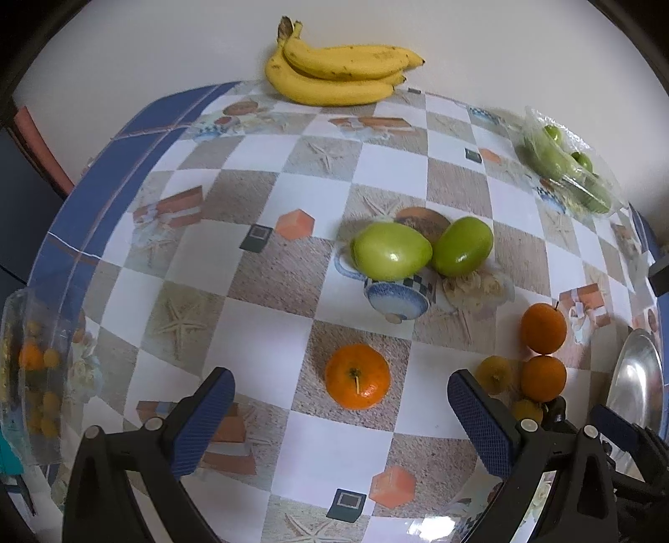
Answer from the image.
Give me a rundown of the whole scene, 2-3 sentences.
A table with a checked, patterned cloth has fruit spread over it: bananas at the far edge, two green fruits near the middle, and oranges in the middle and to the right. There's a clear bag of green fruit at the far right, a clear package of orange and yellow fruit at the left, and a shiny metal dish at the right edge. Black gripper fingers with dark blue pads reach in from the bottom.
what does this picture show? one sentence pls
A robot gripper's view of a table with a checked cloth and various fruit on it, including bananas, oranges and green fruit.
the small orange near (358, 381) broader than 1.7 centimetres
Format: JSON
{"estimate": true}
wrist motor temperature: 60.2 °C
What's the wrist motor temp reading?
The wrist motor temperature reads 60.2 °C.
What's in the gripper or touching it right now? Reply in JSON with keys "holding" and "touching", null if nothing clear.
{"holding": null, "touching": null}
